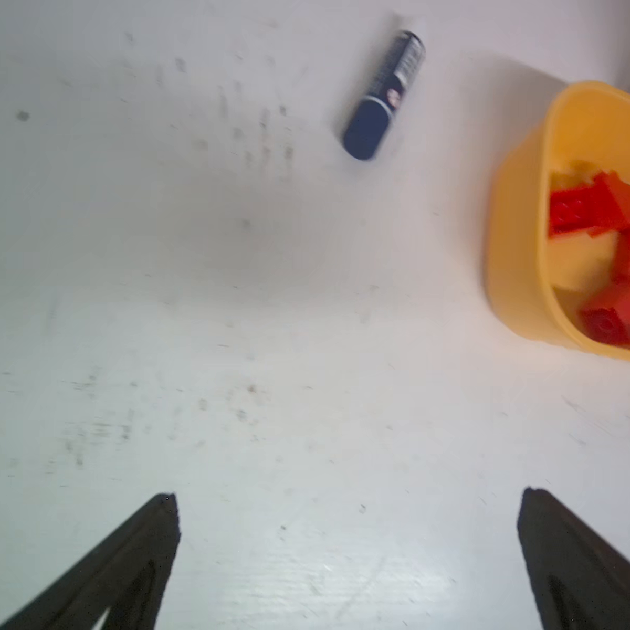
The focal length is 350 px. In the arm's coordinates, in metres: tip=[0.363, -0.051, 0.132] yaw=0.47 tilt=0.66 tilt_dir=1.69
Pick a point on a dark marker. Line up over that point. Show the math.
Dark marker: at (383, 95)
Where the gripper would land: (295, 435)
Error right in the picture ≈ 0.046 m
Error up in the picture ≈ 0.197 m
Picture right, in the arm's axes = (cos(yaw), sin(yaw)) = (cos(0.47), sin(0.47)) = (0.892, 0.453)
Picture up, in the arm's axes = (-sin(yaw), cos(yaw)) = (-0.453, 0.892)
Move = error right · picture right + error up · picture up = 0.046 · (0.892, 0.453) + 0.197 · (-0.453, 0.892) = (-0.048, 0.197) m
Goal = tip + move = (0.363, -0.051) + (-0.048, 0.197) = (0.315, 0.146) m
Distance to move = √((-0.048)² + 0.197²) = 0.203 m
Lined up already (within 0.02 m)? 0.203 ≥ 0.02, so no
